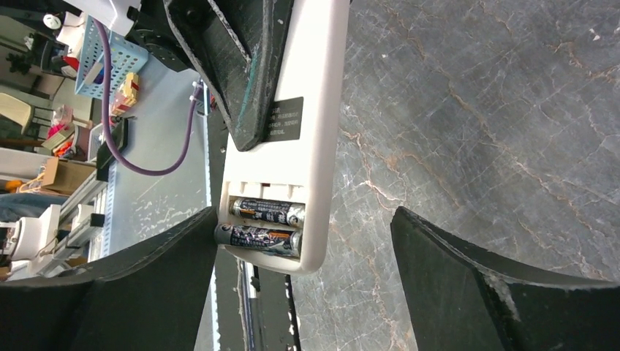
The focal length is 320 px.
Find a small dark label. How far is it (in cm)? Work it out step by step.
Location: (285, 118)
Edges: (282, 140), (285, 100)
Span in pixels = √((285 - 282)² + (140 - 100)²) = 40 px
Actual span ≈ 1.6 cm
Distance = focal length · actual span / span in pixels = 320 · 1.6 / 40 = 12.8 cm
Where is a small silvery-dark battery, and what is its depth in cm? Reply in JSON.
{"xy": [278, 241], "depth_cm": 12.0}
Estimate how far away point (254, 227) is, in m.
0.13
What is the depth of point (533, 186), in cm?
20.2
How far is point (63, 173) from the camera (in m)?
2.62
